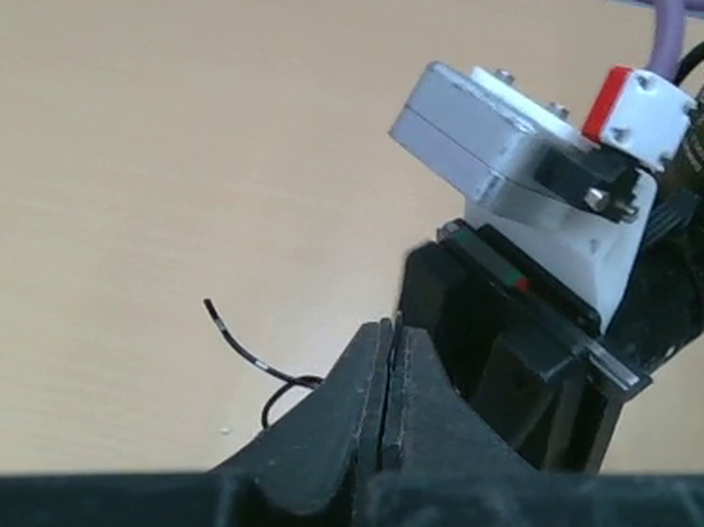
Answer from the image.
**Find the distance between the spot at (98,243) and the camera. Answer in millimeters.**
493mm or so.

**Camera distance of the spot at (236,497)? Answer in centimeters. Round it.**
Maybe 4cm.

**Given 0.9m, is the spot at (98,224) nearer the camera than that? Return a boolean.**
true

